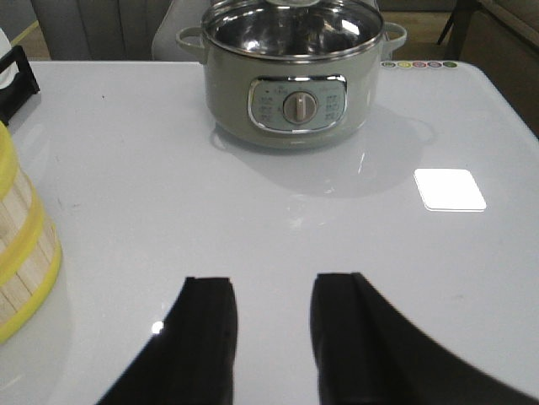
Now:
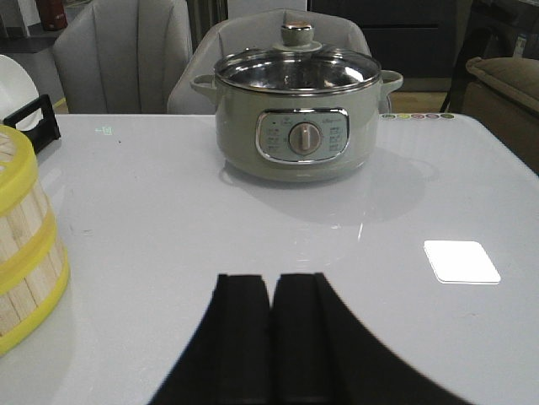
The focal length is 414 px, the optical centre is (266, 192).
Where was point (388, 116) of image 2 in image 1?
[388, 64]
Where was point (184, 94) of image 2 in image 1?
[170, 39]
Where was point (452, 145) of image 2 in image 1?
[453, 101]
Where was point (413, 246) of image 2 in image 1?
[407, 223]
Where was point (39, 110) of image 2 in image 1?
[13, 63]
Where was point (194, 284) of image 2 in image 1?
[187, 267]
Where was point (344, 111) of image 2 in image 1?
[342, 78]
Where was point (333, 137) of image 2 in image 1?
[330, 106]
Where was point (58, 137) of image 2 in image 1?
[37, 91]
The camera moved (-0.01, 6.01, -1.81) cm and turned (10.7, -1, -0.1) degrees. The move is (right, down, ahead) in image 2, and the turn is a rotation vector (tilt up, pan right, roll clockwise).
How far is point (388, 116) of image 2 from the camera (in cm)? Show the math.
In image 1: (388, 64)
Lens distortion: small
Corrected for the turn = (388, 64) rotated by (-10.7, 1, 0.1) degrees = (391, 145)
Parallax in y = 145 − 116 = 29 px
Pixels from centre = 145 − 192 = -47 px
Depth = (focal length × move down − pixels from centre × move ahead) ÷ parallax = (414 × 6.01 − (-47) × (-1.81)) ÷ 29 = (2488.14 − 85.07) ÷ 29 = 2403.07 ÷ 29 = 82.9 cm
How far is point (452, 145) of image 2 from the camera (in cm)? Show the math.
In image 1: (453, 101)
Lens distortion: small
Corrected for the turn = (453, 101) rotated by (-10.7, 1, 0.1) degrees = (457, 180)
Parallax in y = 180 − 145 = 35 px
Pixels from centre = 180 − 192 = -12 px
Depth = (focal length × move down − pixels from centre × move ahead) ÷ parallax = (414 × 6.01 − (-12) × (-1.81)) ÷ 35 = (2488.14 − 21.72) ÷ 35 = 2466.42 ÷ 35 = 70.5 cm
